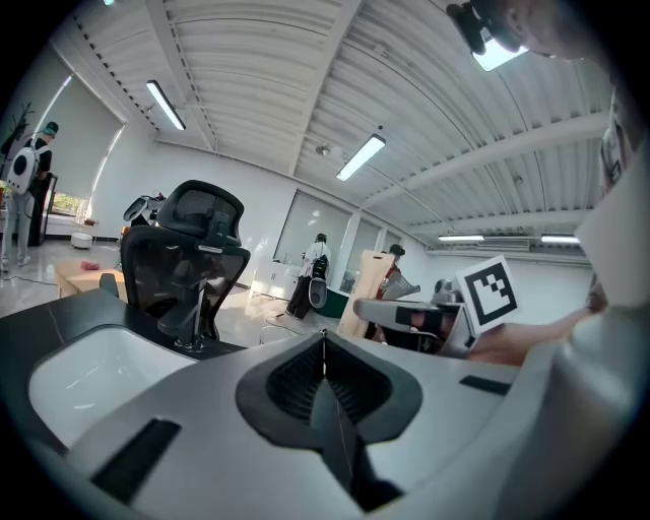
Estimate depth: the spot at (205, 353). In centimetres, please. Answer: 28.2 centimetres
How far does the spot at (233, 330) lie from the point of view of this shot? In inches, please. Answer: 60.7 inches
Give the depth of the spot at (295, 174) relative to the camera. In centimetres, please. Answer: 316.0 centimetres
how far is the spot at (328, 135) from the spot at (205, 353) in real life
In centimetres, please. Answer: 266.5 centimetres
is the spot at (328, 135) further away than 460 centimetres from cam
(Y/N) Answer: N
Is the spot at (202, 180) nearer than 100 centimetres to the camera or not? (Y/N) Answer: N
